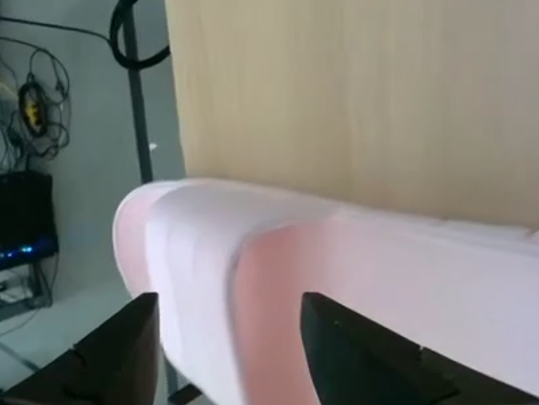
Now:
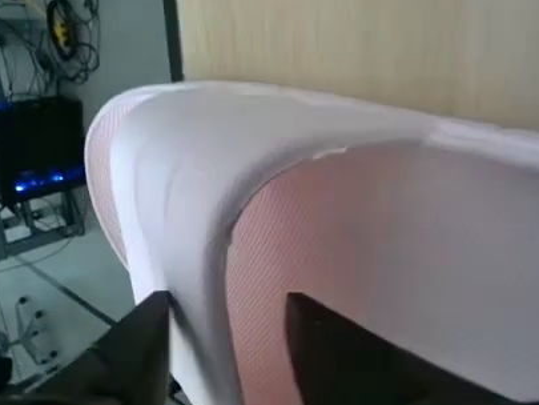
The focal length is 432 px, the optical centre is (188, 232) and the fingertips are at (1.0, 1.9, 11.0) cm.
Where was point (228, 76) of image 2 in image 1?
[216, 173]
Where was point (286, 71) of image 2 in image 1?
[253, 171]
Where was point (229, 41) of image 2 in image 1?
[216, 153]
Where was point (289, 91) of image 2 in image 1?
[257, 187]
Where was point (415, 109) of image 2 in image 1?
[330, 198]
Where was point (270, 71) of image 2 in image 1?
[242, 169]
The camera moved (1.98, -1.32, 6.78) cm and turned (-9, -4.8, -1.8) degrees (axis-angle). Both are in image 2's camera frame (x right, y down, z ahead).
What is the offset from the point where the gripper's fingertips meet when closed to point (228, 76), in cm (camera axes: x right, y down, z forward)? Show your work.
In image 1: (216, 173)
Lens distortion: small
Corrected for the turn = (216, 173) rotated by (9, 4.8, 1.8) degrees = (257, 102)
Parallax in x = 257 - 228 = 29 px
Pixels from centre = 257 - 188 = 69 px
Depth = (focal length × move right - pixels from centre × move ahead) / parallax = (432 × 1.98 - 69 × 6.78) / 29 = (855.36 - 467.82) / 29 = 387.54 / 29 = 13.4 cm
Right of the camera = (x - centre x) × depth / focal length = (228 - 188) × 13.4 / 432 = 1.2 cm
Down from the camera = (y - centre y) × depth / focal length = (76 - 232) × 13.4 / 432 = -4.8 cm
From the fingertips = (right, down, depth) - fingertips = (1.2, -4.8, 13.4) - (1.0, 1.9, 11.0) = (0.2, -6.7, 2.4) cm
Between the fingers? no
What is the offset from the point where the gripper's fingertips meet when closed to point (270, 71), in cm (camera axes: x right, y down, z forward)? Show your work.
In image 1: (242, 169)
Lens distortion: small
Corrected for the turn = (242, 169) rotated by (9, 4.8, 1.8) degrees = (285, 98)
Parallax in y = 98 - 71 = 27 px
Pixels from centre = 98 - 232 = -134 px
Depth = (focal length × move down - pixels from centre × move ahead) / parallax = (432 × (-1.32) - (-134) × 6.78) / 27 = (-570.24 - (-908.52)) / 27 = 338.28 / 27 = 12.5 cm
Right of the camera = (x - centre x) × depth / focal length = (270 - 188) × 12.5 / 432 = 2.4 cm
Down from the camera = (y - centre y) × depth / focal length = (71 - 232) × 12.5 / 432 = -4.7 cm
From the fingertips = (right, down, depth) - fingertips = (2.4, -4.7, 12.5) - (1.0, 1.9, 11.0) = (1.4, -6.6, 1.5) cm
Between the fingers? no
